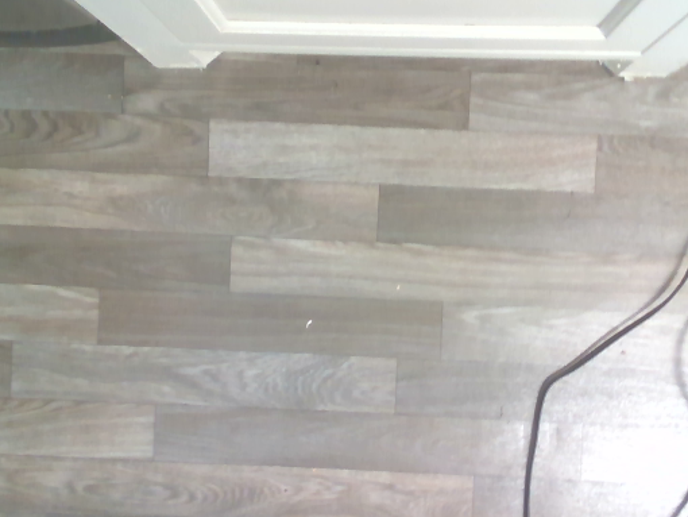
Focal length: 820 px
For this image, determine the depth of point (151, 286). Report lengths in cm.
Approx. 96.9 centimetres.
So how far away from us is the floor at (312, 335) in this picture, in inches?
Approx. 37.7 inches.
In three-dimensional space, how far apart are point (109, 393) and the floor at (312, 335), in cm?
Approx. 24.5 centimetres.
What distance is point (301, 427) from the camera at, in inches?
Approx. 37.8 inches.
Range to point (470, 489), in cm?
Approx. 94.7 centimetres.
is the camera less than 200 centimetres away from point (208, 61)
Yes.
